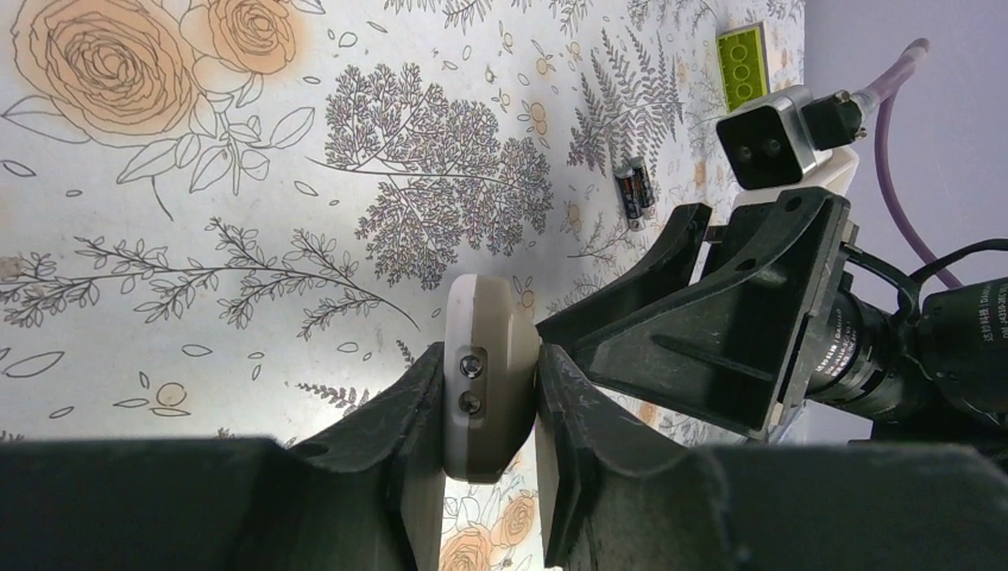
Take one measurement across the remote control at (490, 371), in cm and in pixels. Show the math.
True size ≈ 4.7 cm
Edges: (484, 483), (496, 277)
Size in the image = √((496 - 484)² + (483 - 277)²) = 206 px
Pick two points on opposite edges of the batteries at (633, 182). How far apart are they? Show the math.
True size ≈ 3.7 cm
Edges: (627, 160), (643, 215)
Size in the image = √((643 - 627)² + (215 - 160)²) = 57 px
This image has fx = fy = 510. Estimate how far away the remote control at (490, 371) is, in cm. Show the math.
Distance = focal length · true size / size in the image = 510 · 4.7 / 206 = 11.6 cm
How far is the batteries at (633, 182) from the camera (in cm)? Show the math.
Distance = focal length · true size / size in the image = 510 · 3.7 / 57 = 33.1 cm
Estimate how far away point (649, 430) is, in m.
0.085
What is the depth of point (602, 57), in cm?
30.3
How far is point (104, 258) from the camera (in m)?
0.136
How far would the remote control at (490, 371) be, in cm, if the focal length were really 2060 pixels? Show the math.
Distance = focal length · true size / size in the image = 2060 · 4.7 / 206 = 47.0 cm
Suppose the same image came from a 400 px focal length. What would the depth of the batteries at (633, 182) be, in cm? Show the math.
Distance = focal length · true size / size in the image = 400 · 3.7 / 57 = 26.0 cm
